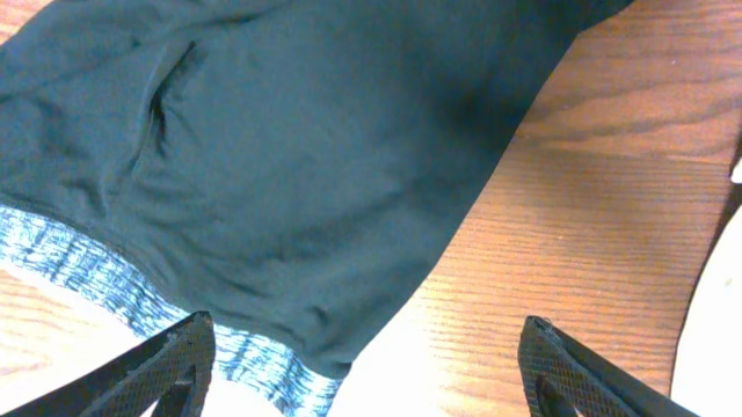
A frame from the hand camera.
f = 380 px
Does a leftward nudge carry the heather-grey waistband at (48, 249) away from the centre or toward the centre of the image?

away from the centre

To keep clear of the heather-grey waistband at (48, 249), which way should the gripper head, left or right, from the camera's view?

right

